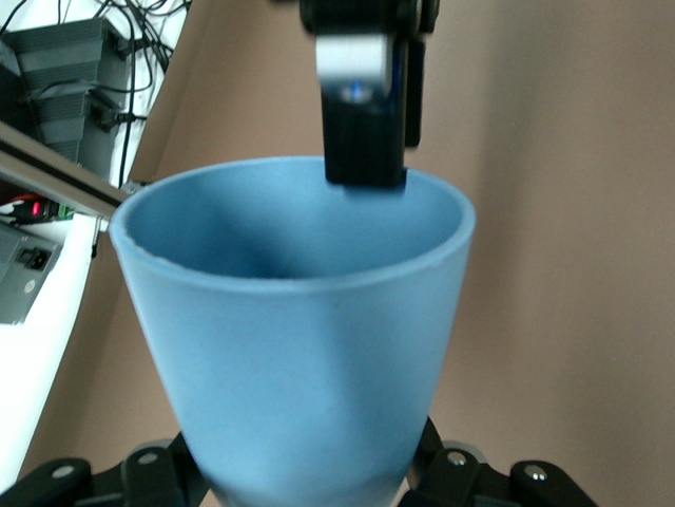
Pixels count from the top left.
### How far is pixel (583, 369) from me, looking through this camera?
A: 430 millimetres
B: 669 millimetres
A

### What distance separates pixel (309, 448) from the camera?
A: 88 millimetres
B: 134 millimetres
A

### What is the distance between the camera and pixel (338, 18)?
A: 231 millimetres
B: 496 millimetres
C: 107 millimetres
D: 50 millimetres
C

### Give an estimate of the distance between pixel (542, 139) and pixel (397, 20).
A: 457 millimetres
B: 221 millimetres
A

